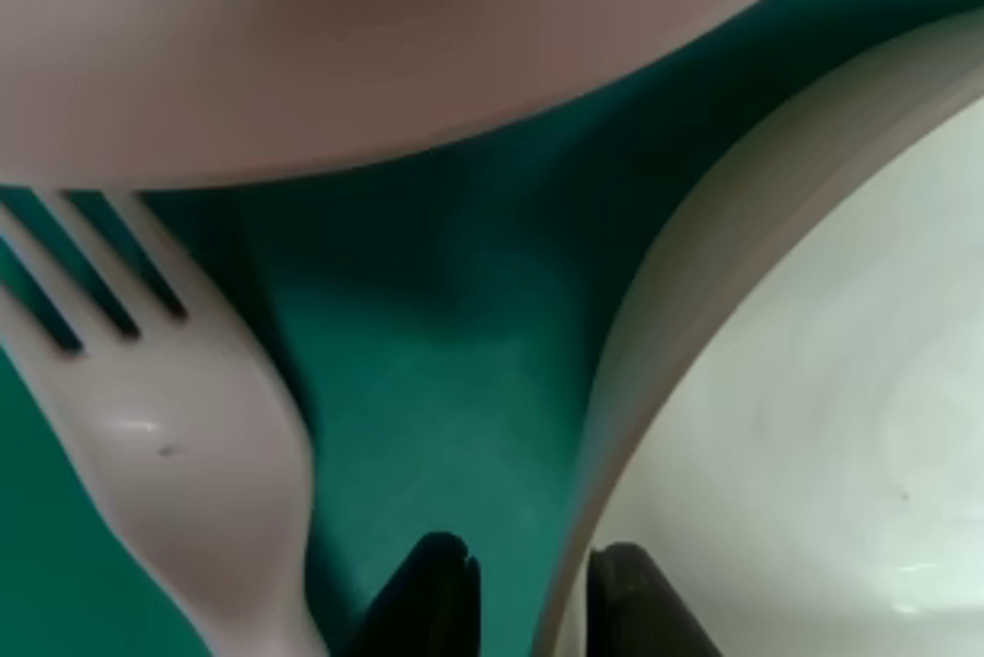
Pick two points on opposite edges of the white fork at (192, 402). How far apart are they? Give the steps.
Actual size ≈ 2.5 cm
Edges: (79, 472), (264, 358)
Size in the image = √((264 - 79)² + (472 - 358)²) = 217 px
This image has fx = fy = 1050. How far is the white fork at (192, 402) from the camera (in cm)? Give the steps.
Depth = focal length × actual size / size in the image = 1050 × 2.5 / 217 = 12.1 cm
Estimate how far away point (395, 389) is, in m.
0.118
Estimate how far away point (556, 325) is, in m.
0.117
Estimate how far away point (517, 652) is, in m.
0.129
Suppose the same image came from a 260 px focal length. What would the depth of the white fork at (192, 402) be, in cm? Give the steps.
Depth = focal length × actual size / size in the image = 260 × 2.5 / 217 = 3.0 cm
